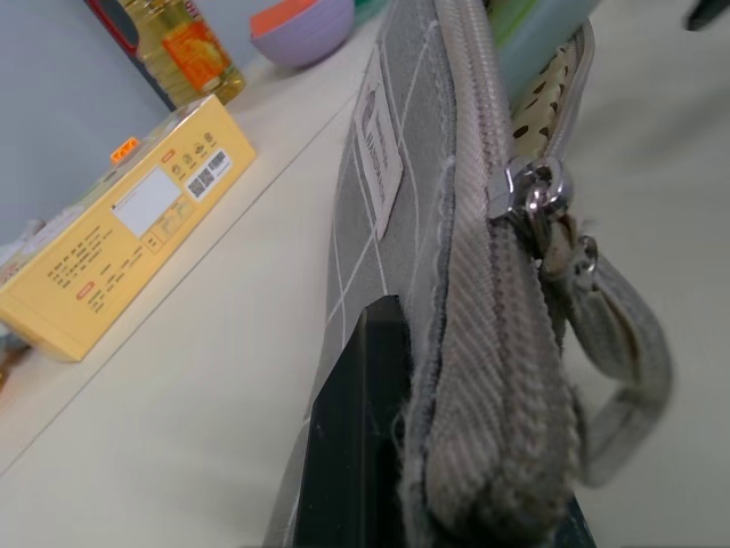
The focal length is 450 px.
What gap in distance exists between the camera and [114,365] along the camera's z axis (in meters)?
0.254

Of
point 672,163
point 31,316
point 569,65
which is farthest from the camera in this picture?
point 31,316

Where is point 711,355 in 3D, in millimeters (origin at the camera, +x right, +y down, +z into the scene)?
(81, 18, 104)

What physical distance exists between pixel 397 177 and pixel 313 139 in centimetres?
25.8

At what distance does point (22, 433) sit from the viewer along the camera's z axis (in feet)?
0.824

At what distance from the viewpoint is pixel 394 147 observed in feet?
0.376

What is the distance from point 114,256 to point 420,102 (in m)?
0.264

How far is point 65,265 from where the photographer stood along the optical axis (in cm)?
27.2

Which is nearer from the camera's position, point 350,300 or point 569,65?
point 569,65

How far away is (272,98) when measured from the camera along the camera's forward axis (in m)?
0.492

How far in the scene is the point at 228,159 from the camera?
0.362 m

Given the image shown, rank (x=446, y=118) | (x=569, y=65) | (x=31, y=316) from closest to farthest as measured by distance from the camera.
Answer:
(x=446, y=118) → (x=569, y=65) → (x=31, y=316)

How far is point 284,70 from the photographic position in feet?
1.856

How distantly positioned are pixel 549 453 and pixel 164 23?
62.2 centimetres

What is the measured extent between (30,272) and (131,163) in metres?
0.102

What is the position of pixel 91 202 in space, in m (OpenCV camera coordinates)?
(-0.178, -0.049, 0.293)

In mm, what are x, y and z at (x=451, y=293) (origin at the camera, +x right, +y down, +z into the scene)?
(12, 2, 63)

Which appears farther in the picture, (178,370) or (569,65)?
(178,370)

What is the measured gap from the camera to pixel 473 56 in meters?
0.080

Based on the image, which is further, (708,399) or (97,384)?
(97,384)

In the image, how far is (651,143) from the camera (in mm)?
167

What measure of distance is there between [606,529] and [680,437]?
0.025m

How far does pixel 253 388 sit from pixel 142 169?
8.12 inches
